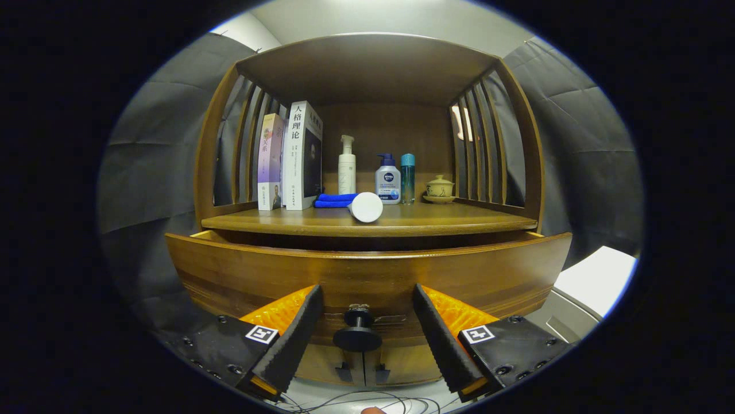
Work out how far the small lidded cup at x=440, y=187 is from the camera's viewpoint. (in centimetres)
Maybe 44.9 cm.
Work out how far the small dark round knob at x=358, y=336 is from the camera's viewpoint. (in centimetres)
Maybe 10.6 cm.
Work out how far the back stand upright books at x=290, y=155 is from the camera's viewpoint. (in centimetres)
Maybe 32.7 cm.
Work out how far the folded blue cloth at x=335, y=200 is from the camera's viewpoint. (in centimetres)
Maybe 38.1 cm.
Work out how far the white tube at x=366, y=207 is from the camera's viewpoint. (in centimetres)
Maybe 21.8 cm.
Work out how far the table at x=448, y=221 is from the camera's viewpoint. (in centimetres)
Maybe 23.7 cm.
